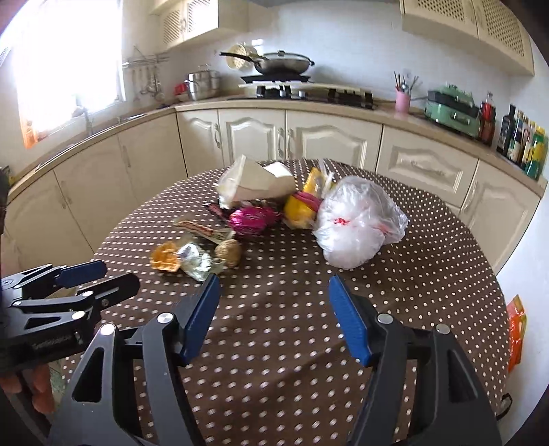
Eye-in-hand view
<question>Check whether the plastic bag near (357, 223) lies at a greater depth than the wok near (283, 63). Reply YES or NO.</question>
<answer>NO</answer>
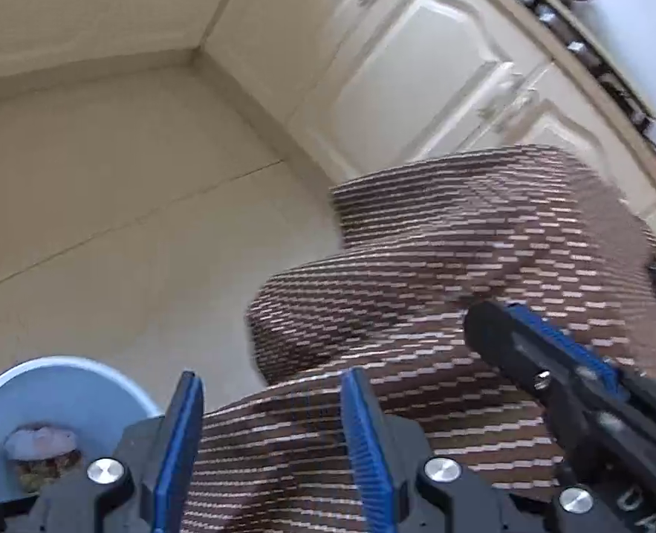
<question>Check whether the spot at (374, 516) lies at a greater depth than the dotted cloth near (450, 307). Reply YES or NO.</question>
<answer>NO</answer>
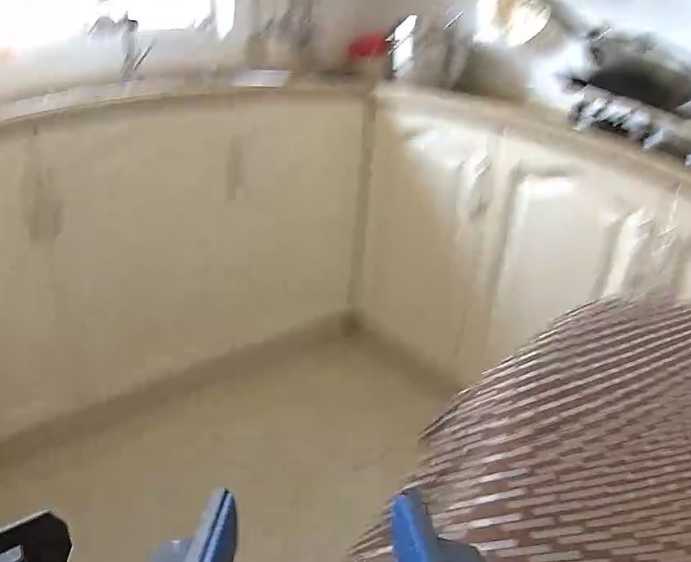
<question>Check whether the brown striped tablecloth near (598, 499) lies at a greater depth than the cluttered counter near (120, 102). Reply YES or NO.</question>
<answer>NO</answer>
